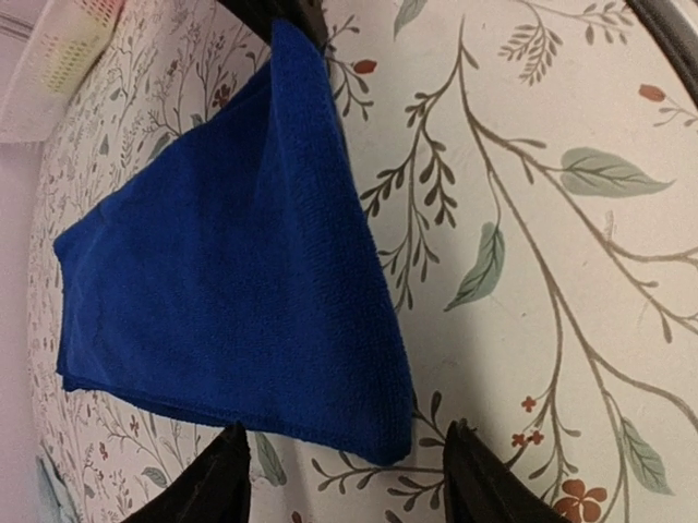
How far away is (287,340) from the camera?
129mm

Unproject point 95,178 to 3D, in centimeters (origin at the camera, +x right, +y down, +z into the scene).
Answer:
(-22.9, -7.1, 28.3)

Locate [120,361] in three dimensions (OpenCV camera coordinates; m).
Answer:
(-0.138, 0.065, 0.194)

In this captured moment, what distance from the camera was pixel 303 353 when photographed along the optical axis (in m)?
0.12

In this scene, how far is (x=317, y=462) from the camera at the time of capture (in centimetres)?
12.2

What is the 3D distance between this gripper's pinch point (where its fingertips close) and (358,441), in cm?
1.8

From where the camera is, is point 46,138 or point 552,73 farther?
point 46,138

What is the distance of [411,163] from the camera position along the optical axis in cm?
11.9

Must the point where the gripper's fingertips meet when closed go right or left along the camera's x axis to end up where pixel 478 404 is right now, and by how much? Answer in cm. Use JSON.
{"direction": "right", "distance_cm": 3.8}

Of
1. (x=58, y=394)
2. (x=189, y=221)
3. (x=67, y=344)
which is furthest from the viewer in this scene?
(x=58, y=394)

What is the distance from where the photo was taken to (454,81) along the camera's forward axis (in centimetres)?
11.3

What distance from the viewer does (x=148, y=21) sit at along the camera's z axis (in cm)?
29.0

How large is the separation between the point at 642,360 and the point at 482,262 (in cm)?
5.5

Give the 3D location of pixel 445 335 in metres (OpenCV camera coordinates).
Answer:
(0.029, 0.023, 0.105)

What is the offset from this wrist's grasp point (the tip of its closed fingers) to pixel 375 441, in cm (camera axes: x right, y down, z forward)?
(0.9, 0.6, 1.1)

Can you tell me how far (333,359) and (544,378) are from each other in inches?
2.53

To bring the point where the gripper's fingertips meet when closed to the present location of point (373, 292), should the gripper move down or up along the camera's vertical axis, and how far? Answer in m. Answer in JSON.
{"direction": "up", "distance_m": 0.041}

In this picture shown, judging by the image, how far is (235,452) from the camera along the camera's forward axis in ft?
0.28

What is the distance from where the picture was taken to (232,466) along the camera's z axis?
8.1 centimetres

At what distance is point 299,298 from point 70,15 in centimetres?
45.2

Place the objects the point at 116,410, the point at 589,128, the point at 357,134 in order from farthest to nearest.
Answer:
the point at 116,410 > the point at 357,134 > the point at 589,128

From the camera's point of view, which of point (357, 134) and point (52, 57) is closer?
point (357, 134)

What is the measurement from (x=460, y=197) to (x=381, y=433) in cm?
7.6

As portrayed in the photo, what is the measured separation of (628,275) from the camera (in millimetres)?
79

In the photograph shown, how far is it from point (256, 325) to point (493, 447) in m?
0.09

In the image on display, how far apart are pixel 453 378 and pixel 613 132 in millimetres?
87
